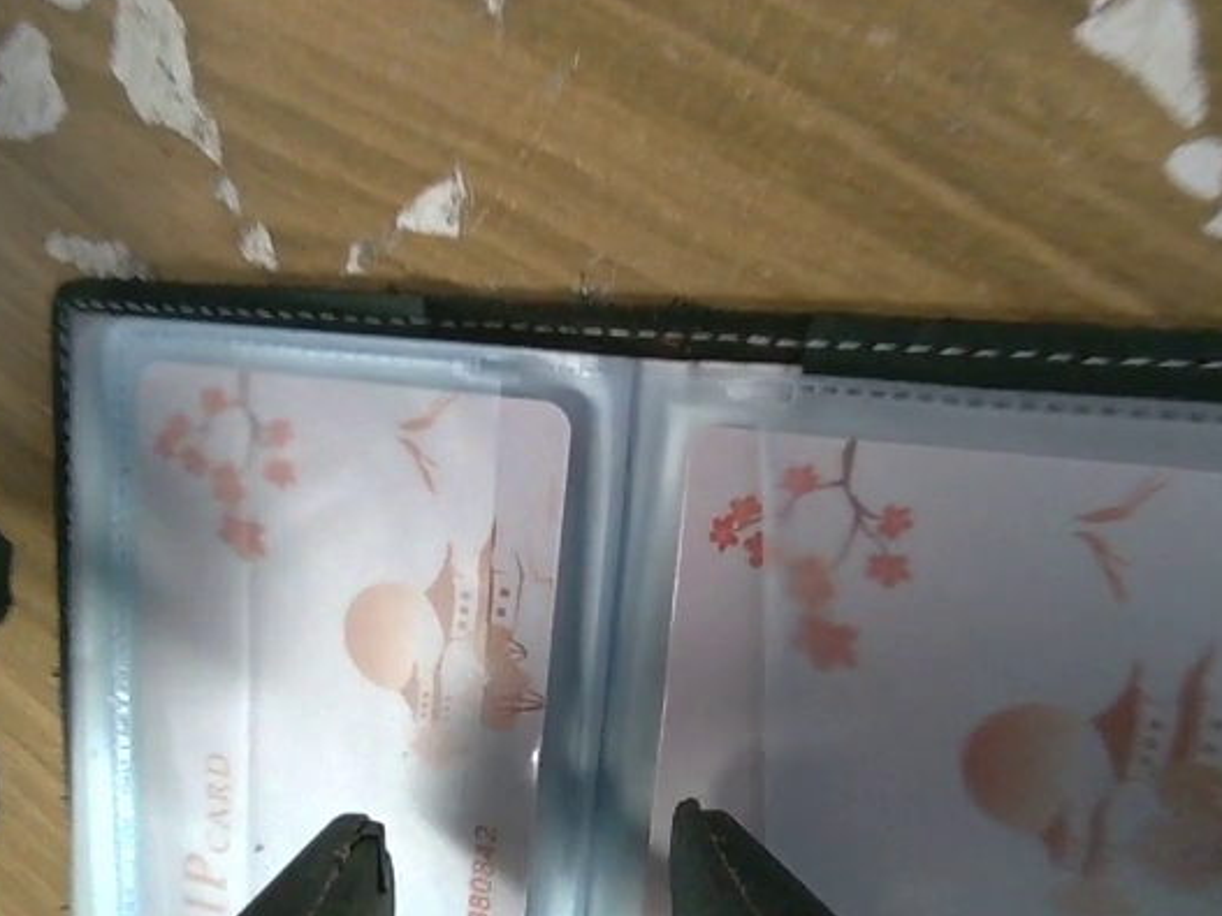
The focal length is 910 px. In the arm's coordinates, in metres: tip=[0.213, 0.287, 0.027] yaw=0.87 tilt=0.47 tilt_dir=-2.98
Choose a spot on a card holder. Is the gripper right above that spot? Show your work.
Card holder: pixel (502, 580)
Going straight down, the gripper lands at: (562, 823)
Gap right in the picture ≈ -0.007 m
Gap up in the picture ≈ 0.028 m
Picture right, in the arm's axes = (cos(yaw), sin(yaw)) = (cos(0.87), sin(0.87)) = (0.645, 0.764)
Picture up, in the arm's axes = (-sin(yaw), cos(yaw)) = (-0.764, 0.645)
Move = gap right × picture right + gap up × picture up = -0.007 × (0.645, 0.764) + 0.028 × (-0.764, 0.645) = (-0.026, 0.013) m
New position = tip + move = (0.213, 0.287) + (-0.026, 0.013) = (0.187, 0.300) m
Distance to move = √((-0.026)² + 0.013²) = 0.029 m
Lined up (within 0.02 m)? 0.029 ≥ 0.02, so no
